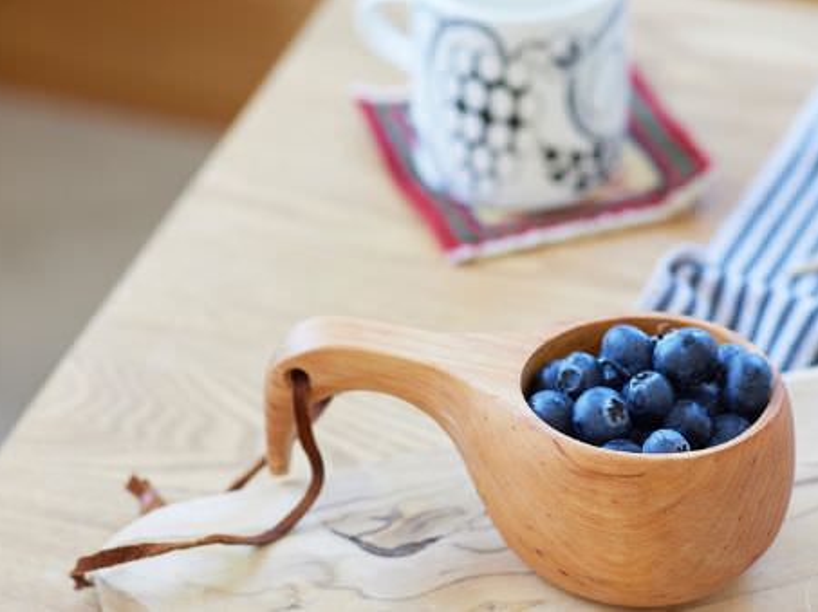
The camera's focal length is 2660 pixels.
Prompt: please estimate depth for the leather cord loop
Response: 73.9 cm

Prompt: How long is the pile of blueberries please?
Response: 6.3 cm

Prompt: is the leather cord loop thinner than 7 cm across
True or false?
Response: True

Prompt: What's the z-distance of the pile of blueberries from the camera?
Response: 68.2 cm

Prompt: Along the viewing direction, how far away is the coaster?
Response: 92.1 cm

